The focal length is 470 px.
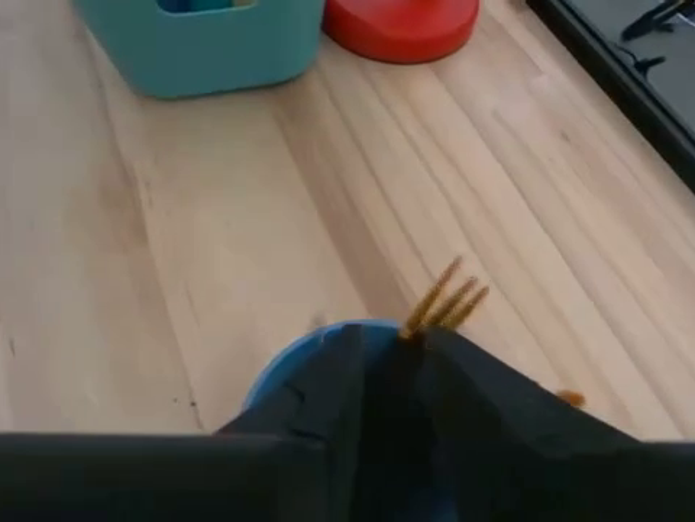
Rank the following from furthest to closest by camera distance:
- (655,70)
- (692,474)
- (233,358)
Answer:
(655,70)
(233,358)
(692,474)

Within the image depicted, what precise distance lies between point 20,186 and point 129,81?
0.10 meters

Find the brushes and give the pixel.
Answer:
(448,306)

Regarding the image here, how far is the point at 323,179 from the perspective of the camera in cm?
33.7

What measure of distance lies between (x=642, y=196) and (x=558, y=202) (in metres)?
0.07

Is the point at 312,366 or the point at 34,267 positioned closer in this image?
the point at 312,366

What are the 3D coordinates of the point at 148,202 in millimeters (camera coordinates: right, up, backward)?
(-135, 40, -320)

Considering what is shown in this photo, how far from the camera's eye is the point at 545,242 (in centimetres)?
32.4

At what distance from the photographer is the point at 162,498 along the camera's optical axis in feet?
0.12

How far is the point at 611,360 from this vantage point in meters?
0.29

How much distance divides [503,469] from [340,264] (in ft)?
0.80

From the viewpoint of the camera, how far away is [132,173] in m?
0.33

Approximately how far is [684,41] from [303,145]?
78.41 inches

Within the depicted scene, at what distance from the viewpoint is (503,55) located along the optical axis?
409mm

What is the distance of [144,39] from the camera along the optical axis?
30.3cm

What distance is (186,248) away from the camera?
306 millimetres

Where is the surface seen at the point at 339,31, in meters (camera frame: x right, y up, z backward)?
(-0.007, 0.192, -0.393)
